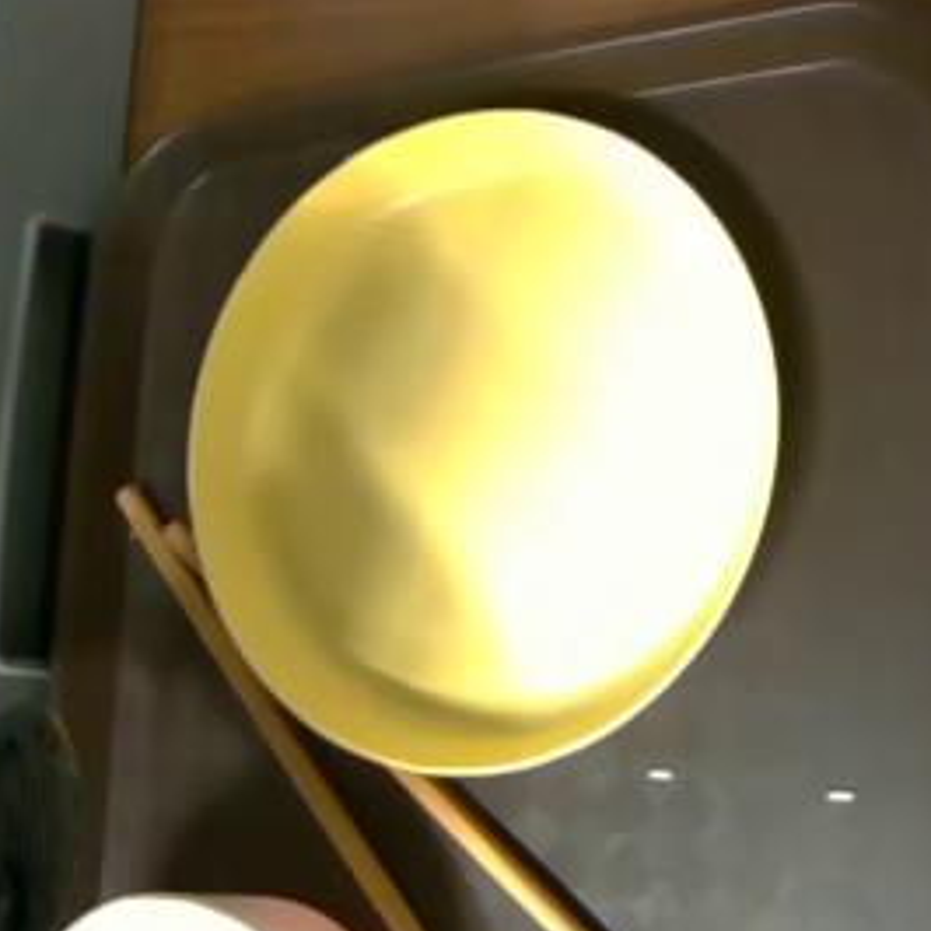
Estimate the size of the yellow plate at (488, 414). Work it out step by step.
Real size ~ 18.5 cm
Opposite edges: (483, 113), (483, 771)
Size in pixels = 771 - 113 = 658 px
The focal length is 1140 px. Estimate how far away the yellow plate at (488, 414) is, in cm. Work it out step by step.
Distance = focal length * real size / size in pixels = 1140 * 18.5 / 658 = 32.1 cm
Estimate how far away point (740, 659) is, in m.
0.30
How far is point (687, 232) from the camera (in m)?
0.31
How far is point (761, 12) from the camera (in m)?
0.33
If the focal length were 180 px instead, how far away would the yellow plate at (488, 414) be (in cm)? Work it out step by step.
Distance = focal length * real size / size in pixels = 180 * 18.5 / 658 = 5.1 cm
